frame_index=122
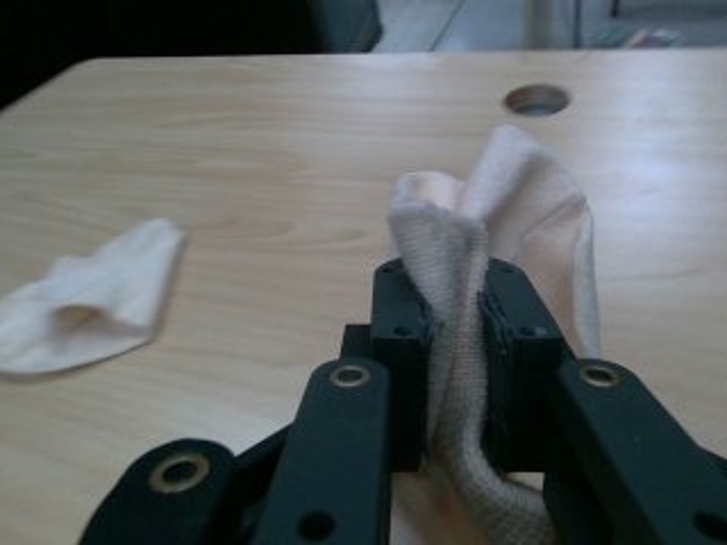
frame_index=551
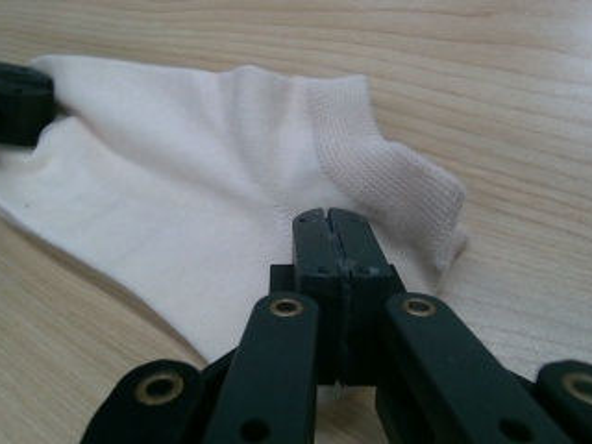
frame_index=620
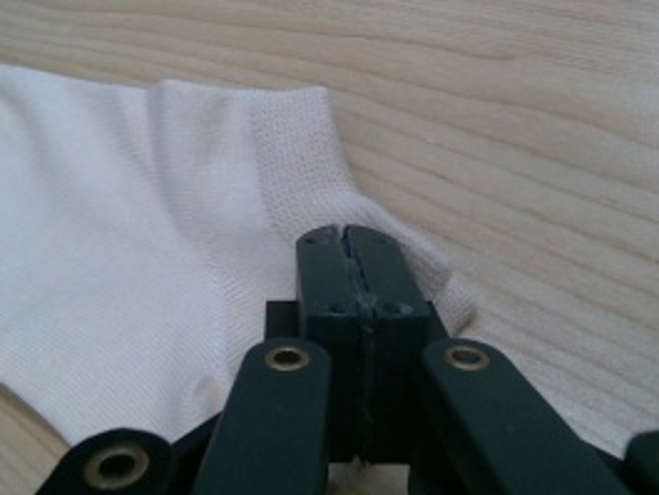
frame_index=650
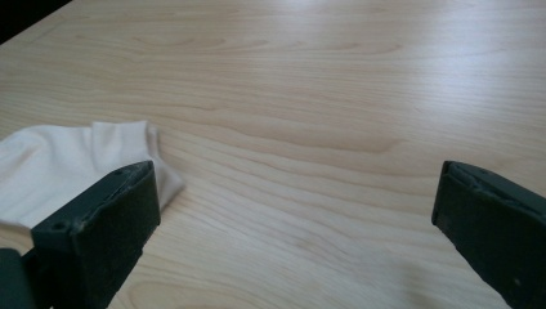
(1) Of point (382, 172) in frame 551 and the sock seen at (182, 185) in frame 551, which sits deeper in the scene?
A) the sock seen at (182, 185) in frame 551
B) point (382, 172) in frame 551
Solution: A
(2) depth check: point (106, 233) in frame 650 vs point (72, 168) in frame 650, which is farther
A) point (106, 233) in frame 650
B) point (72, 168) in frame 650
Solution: B
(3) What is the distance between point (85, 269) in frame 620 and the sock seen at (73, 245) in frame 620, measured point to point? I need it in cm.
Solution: 1.1 centimetres
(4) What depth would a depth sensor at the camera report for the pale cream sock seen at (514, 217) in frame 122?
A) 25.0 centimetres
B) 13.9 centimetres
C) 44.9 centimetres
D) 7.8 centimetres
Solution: B
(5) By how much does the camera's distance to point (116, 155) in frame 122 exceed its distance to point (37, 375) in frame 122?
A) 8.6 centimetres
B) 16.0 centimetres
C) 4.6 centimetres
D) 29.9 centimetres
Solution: B
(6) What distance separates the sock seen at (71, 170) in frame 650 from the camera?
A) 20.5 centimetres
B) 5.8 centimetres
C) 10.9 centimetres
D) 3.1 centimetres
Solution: A
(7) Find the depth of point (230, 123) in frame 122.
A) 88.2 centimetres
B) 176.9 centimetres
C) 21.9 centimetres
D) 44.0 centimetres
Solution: D
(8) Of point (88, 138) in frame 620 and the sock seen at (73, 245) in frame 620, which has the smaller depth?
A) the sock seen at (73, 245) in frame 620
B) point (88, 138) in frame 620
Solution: A
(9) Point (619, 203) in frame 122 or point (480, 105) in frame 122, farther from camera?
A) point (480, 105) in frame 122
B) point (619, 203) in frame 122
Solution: A
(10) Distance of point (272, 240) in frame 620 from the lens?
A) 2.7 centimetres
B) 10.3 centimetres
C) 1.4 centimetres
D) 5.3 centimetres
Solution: B
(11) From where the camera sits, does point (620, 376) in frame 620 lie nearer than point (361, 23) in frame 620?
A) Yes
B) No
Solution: A
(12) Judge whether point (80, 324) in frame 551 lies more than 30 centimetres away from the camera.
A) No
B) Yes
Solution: A
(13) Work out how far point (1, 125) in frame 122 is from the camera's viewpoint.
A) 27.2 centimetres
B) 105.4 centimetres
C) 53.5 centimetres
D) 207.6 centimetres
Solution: C
